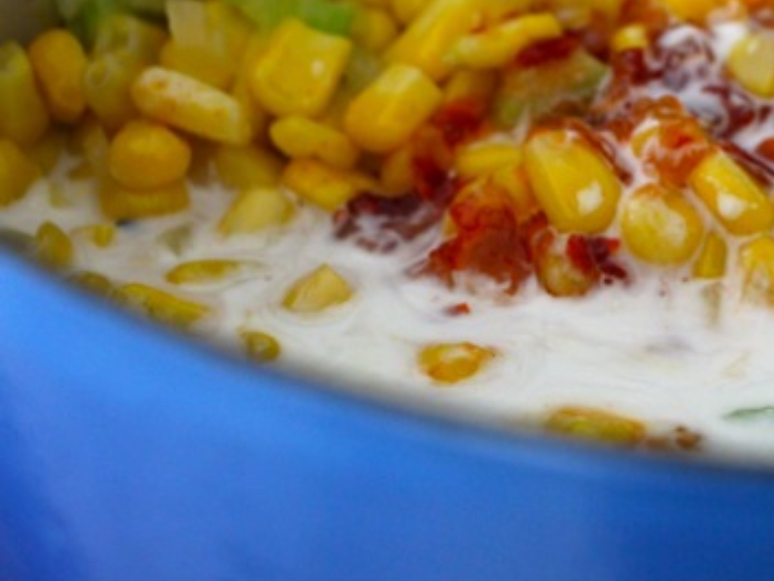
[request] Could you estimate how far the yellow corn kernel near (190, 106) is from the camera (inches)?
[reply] Approximately 9.1 in
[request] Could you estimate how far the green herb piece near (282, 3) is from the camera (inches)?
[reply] Approximately 9.5 in
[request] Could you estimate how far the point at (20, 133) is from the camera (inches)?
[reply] Approximately 9.0 in
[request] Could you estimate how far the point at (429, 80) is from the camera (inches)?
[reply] Approximately 9.3 in
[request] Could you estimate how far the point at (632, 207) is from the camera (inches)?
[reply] Approximately 8.7 in
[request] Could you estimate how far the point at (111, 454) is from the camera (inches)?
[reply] Approximately 6.9 in
